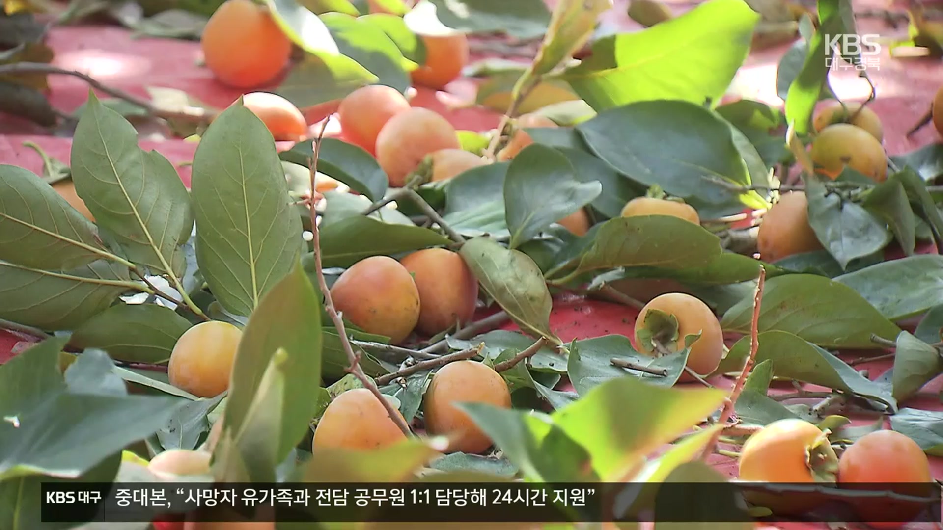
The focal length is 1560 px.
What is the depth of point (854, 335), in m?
1.331
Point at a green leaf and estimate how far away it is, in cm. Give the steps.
Position in the image: (290, 373)
Edges: (274, 461), (297, 263)
Span in pixels = √((297 - 274)² + (461 - 263)²) = 199 px
Physical span ≈ 11.1 cm
Depth = focal length × physical span / span in pixels = 1560 × 11.1 / 199 = 87.0 cm
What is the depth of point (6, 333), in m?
1.296
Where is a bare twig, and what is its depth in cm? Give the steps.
Position in the image: (332, 309)
Edges: (320, 128), (405, 434)
Span in pixels = √((405 - 320)² + (434 - 128)²) = 318 px
Physical span ≈ 19.7 cm
Depth = focal length × physical span / span in pixels = 1560 × 19.7 / 318 = 96.6 cm
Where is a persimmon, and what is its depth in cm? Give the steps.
Position in the image: (886, 470)
Edges: (865, 435), (911, 519)
Span in pixels = √((911 - 865)² + (519 - 435)²) = 96 px
Physical span ≈ 6.4 cm
Depth = focal length × physical span / span in pixels = 1560 × 6.4 / 96 = 104.0 cm
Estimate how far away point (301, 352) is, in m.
0.862
